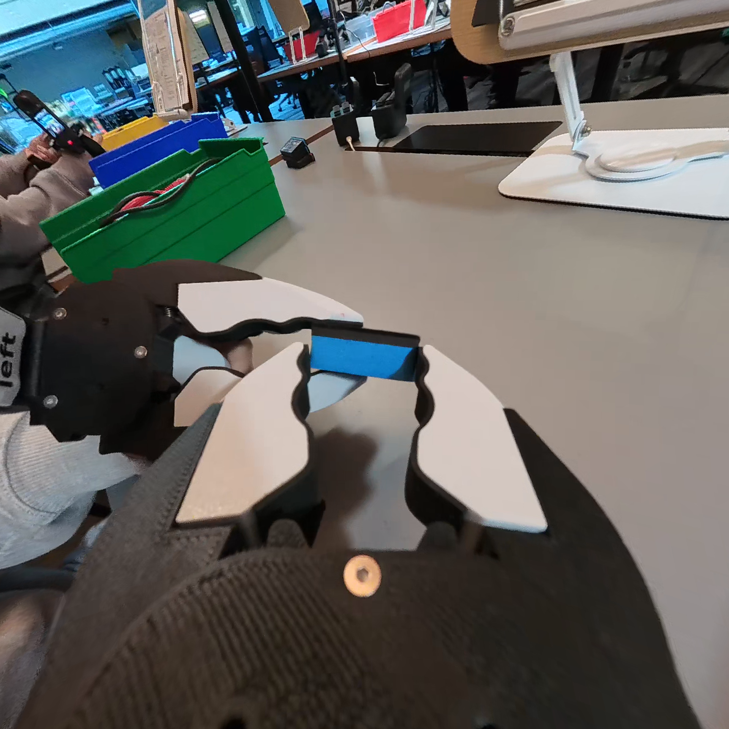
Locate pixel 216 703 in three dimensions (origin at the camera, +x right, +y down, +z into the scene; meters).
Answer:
(-0.018, 0.042, 0.038)

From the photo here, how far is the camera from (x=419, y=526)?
168 millimetres

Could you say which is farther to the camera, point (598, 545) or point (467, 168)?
point (467, 168)

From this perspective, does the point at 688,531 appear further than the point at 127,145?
No

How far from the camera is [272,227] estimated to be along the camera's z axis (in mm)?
475

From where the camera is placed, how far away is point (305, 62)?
208.7 centimetres

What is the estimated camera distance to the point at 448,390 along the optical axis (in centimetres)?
10.1

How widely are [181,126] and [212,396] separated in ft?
3.177

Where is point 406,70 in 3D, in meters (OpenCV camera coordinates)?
(0.073, -0.516, 0.536)

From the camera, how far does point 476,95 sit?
2107 mm

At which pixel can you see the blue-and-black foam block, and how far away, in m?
[362,357], 0.133 m

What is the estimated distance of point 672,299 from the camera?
0.214 meters

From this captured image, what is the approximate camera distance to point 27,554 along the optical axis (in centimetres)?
21.6

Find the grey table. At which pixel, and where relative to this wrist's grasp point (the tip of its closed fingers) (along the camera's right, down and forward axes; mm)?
(513, 315), offset (118, -32, 97)

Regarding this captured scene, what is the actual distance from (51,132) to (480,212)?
102.9 centimetres

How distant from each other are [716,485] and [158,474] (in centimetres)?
23.0

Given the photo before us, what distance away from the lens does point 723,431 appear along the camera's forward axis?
0.158 m

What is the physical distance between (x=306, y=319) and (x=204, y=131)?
2.571 ft

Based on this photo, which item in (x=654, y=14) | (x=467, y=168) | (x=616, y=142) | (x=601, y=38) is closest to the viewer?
(x=654, y=14)
